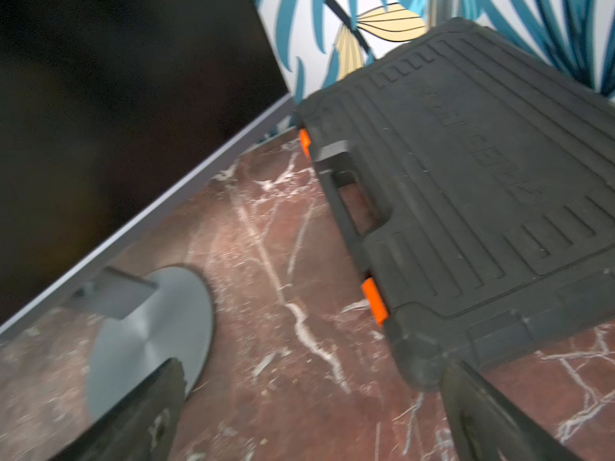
Prompt: Along the direction of approach, how far does the black ribbed plastic case @ <515, 170> lie ahead of the tips? Give it in centimetres. No need to be exact. Reply in plain English.
Response: Looks like 17 centimeters.

Prompt: left/right + up/down from the gripper axis to the black ribbed plastic case @ <515, 170>
Give it in centimetres. No need to be exact. Reply in plain English.
Response: That's 18 centimeters right and 2 centimeters up.

